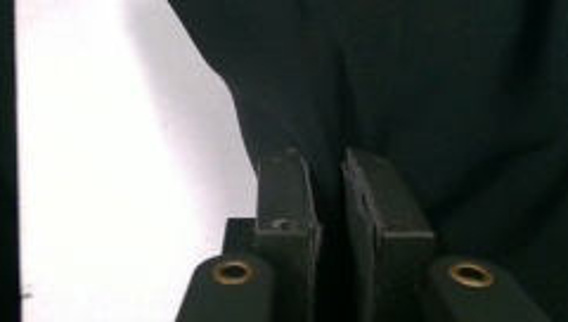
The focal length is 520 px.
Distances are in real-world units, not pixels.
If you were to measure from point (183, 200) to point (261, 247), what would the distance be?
0.071 m

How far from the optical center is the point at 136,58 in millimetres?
165

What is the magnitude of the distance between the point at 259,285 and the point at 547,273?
0.060m

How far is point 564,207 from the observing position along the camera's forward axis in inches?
4.01

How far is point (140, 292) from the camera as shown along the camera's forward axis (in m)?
0.132

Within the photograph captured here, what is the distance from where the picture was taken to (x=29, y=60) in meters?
0.169

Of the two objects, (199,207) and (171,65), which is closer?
(199,207)

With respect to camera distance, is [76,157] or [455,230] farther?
[76,157]

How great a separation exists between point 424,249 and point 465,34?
77 millimetres

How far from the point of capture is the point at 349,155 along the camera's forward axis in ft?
0.344

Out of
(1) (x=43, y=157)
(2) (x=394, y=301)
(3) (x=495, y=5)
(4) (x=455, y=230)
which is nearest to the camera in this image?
(2) (x=394, y=301)

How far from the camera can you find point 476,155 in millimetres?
114

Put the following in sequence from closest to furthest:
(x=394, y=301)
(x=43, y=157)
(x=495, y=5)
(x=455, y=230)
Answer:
(x=394, y=301) < (x=455, y=230) < (x=495, y=5) < (x=43, y=157)

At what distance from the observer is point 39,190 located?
0.147 meters

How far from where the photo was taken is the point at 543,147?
0.364ft

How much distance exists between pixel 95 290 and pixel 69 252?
0.045ft

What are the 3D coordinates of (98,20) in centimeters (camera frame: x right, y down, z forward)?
(-6.4, -4.8, 17.4)

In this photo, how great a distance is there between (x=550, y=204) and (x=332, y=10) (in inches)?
2.87

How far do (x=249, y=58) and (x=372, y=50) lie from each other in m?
0.033

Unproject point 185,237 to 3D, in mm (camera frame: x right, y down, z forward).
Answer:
(-26, 21, 137)

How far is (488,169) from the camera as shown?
0.111 meters

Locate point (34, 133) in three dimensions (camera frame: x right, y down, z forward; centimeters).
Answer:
(-7.7, -0.8, 15.6)

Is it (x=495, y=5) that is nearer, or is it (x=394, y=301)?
(x=394, y=301)
